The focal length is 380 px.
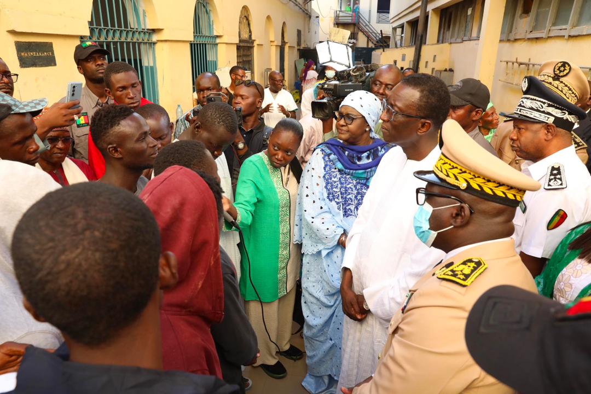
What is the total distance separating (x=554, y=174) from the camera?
1.94m

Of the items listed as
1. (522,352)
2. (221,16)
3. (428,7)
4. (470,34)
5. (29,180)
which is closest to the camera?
(522,352)

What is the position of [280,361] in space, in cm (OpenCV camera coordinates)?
(-12, 129, 297)

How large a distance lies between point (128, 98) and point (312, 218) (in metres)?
1.85

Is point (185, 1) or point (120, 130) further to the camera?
point (185, 1)

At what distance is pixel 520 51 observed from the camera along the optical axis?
7.69 m

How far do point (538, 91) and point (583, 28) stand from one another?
14.9 ft

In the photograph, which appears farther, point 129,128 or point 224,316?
point 129,128

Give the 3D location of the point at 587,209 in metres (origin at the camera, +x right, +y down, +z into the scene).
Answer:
(1.44, 0.06, 1.88)

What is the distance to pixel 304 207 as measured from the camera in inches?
102

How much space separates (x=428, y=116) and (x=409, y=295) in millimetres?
999

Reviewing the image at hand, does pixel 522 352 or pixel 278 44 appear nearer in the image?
pixel 522 352

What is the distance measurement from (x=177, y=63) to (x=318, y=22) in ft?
75.7

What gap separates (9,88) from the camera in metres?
2.85

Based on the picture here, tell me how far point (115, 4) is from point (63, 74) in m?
1.85

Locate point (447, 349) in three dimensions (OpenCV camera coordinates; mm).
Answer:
(418, 421, 1044)

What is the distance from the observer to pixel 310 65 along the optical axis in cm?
1255

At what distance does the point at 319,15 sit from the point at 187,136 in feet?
91.1

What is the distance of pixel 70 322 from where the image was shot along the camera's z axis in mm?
743

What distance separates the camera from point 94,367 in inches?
30.7

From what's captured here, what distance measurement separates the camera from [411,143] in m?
2.03

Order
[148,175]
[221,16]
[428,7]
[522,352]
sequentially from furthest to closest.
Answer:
[428,7]
[221,16]
[148,175]
[522,352]

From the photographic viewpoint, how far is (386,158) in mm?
2256
